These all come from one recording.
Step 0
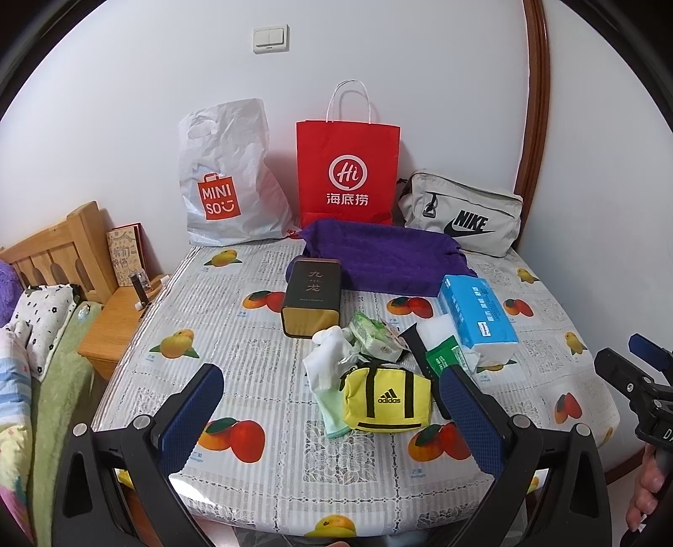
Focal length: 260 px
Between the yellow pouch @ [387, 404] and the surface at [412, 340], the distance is 9.9 cm.
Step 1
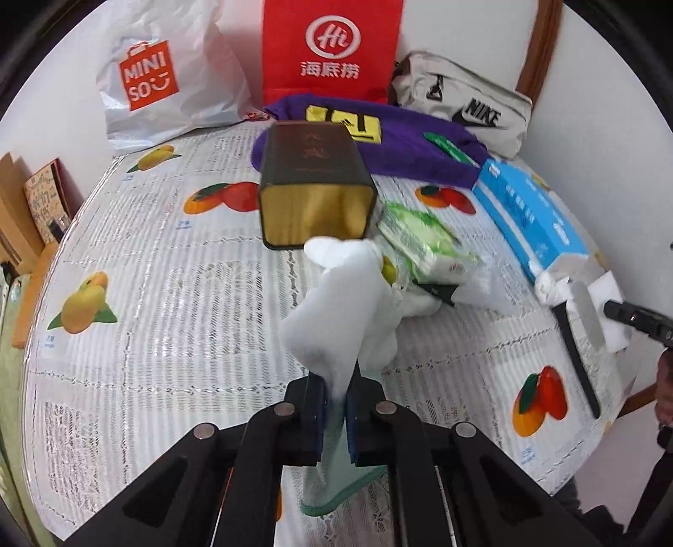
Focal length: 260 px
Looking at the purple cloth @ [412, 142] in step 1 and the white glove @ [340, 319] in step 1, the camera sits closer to the white glove.
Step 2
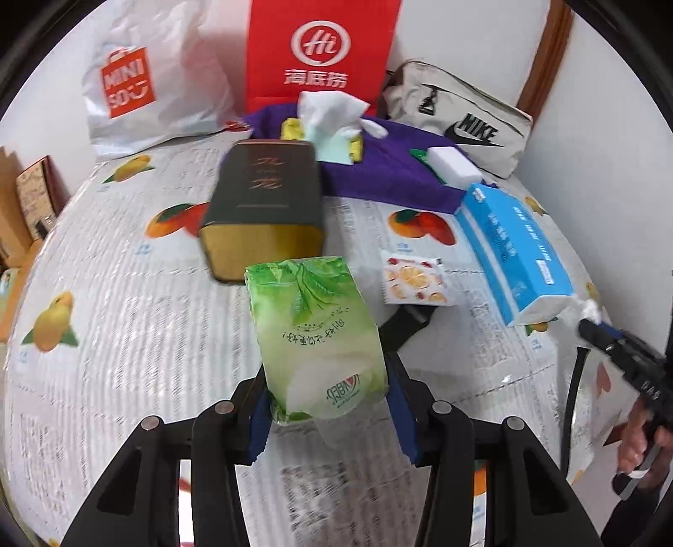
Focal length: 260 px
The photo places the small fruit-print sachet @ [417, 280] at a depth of 20.7 cm.
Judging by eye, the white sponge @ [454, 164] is 30.5 cm from the camera.
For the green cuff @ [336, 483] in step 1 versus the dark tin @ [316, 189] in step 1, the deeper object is the dark tin.
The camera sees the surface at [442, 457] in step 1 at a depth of 6.1 cm.
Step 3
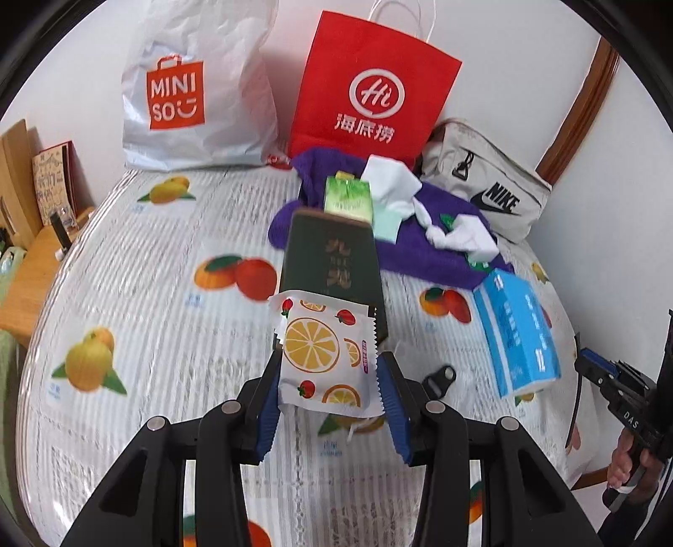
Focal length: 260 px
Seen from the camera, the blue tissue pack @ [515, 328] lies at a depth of 24.2 cm.
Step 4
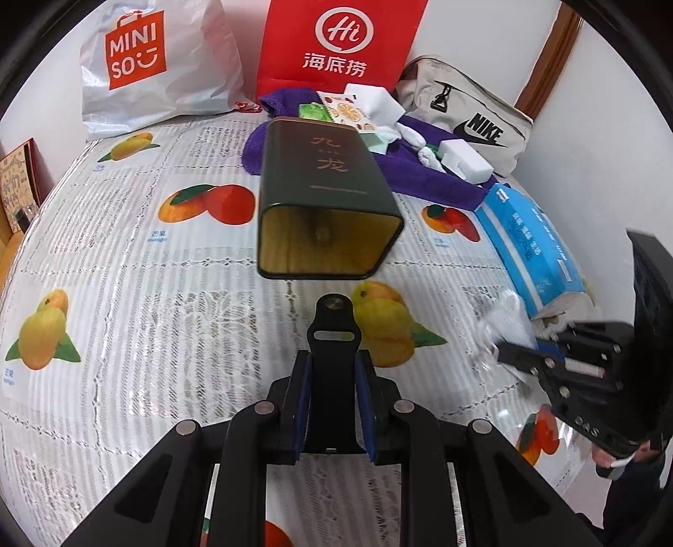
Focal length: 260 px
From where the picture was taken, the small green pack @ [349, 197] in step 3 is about 28.9 cm away.
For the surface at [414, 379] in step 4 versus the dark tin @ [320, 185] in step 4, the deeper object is the surface at [414, 379] in step 4.
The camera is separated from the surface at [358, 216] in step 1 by 18.1 cm.
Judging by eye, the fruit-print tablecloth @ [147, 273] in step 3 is 21.1 cm from the camera.
